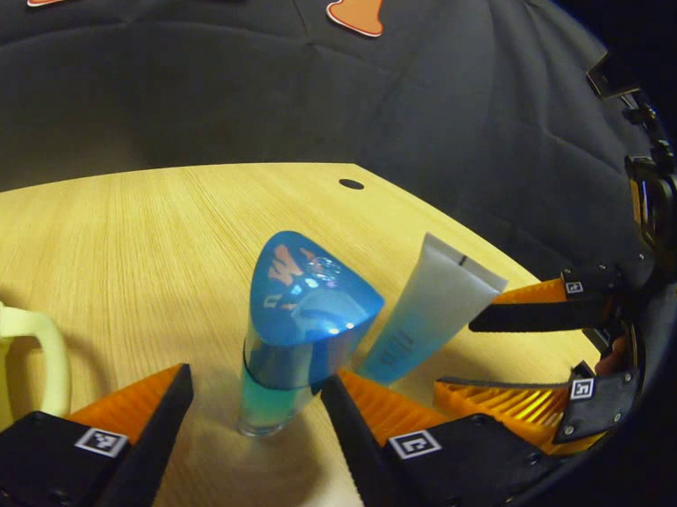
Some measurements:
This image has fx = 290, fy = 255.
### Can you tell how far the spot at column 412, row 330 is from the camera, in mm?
Approximately 159 millimeters.

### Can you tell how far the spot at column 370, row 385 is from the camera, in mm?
Approximately 122 millimeters.

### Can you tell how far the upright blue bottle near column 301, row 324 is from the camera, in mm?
Approximately 76 millimeters.

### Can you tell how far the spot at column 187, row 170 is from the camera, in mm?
Approximately 466 millimeters.

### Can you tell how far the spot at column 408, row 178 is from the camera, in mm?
Approximately 916 millimeters.

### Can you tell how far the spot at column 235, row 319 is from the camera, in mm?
Approximately 233 millimeters.

